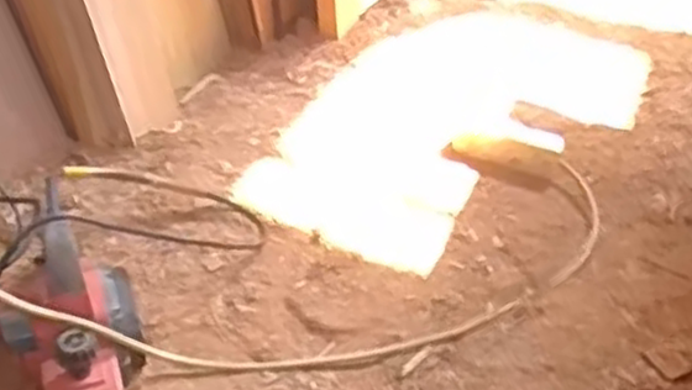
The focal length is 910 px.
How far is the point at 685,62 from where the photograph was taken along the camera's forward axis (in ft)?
5.80

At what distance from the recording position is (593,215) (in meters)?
1.34

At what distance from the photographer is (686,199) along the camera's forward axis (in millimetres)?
1421

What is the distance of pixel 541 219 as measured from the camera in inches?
52.07

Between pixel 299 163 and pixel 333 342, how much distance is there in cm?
38.3

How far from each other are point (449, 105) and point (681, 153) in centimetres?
38.2

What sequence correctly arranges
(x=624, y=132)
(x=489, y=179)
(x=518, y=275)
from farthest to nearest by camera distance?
(x=624, y=132)
(x=489, y=179)
(x=518, y=275)

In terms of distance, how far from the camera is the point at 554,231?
4.273ft

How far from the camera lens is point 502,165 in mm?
1402

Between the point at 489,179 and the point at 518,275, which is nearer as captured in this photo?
the point at 518,275

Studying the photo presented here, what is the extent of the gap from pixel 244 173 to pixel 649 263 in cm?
57.7

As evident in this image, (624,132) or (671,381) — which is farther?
(624,132)

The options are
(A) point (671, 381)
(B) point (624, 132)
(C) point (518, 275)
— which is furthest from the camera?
(B) point (624, 132)

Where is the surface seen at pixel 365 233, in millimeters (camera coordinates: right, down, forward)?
(25, 53, 1252)

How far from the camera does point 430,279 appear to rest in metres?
1.19

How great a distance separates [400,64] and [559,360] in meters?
0.73

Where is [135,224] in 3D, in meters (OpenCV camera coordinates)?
(-0.287, 0.039, 1.225)

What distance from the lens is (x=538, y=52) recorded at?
1710 mm

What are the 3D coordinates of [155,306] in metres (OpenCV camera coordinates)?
(-0.232, 0.135, 1.095)

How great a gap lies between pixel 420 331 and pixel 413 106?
537 millimetres

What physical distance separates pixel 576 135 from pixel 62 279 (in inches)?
36.35

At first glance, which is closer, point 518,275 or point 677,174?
point 518,275

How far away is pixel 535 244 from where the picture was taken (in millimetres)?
1269
